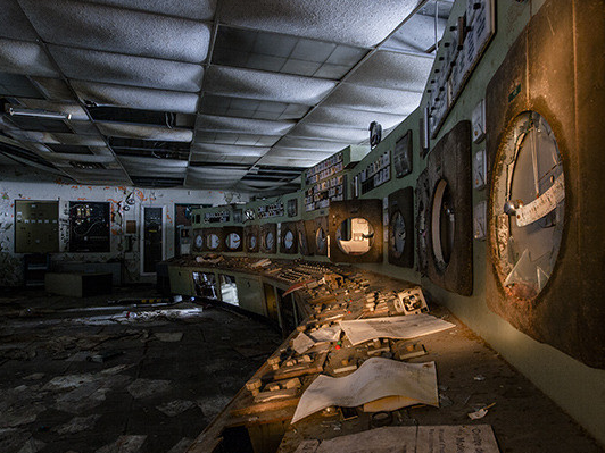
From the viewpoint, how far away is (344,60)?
362 cm

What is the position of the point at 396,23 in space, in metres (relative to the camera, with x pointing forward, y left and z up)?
(3.05, -0.79, 1.75)

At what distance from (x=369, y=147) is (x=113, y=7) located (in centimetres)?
297

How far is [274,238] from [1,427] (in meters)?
4.41

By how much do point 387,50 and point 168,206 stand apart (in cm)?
913

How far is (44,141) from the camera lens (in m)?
5.99

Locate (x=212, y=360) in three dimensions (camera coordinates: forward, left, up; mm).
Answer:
(3729, 1034, -1521)

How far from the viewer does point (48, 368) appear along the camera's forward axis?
342 centimetres

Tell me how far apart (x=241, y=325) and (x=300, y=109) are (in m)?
3.45

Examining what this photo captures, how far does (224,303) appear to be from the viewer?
22.1 ft

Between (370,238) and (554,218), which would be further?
(370,238)

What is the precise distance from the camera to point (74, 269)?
954 cm

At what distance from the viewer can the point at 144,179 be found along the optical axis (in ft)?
31.2

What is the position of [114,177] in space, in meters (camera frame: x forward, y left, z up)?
(9.17, 5.31, 1.36)

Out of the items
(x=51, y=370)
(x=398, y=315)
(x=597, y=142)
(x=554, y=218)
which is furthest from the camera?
(x=51, y=370)

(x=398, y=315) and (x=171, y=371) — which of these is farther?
(x=171, y=371)

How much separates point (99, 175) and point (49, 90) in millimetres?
5438

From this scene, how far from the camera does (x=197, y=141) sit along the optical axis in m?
6.13

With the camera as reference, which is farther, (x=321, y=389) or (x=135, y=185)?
(x=135, y=185)

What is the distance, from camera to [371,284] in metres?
3.12

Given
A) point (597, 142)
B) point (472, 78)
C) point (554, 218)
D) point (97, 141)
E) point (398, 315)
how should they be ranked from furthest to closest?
point (97, 141) → point (398, 315) → point (472, 78) → point (554, 218) → point (597, 142)

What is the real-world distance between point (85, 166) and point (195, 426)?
7.72m

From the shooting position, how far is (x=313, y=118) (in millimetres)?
5217
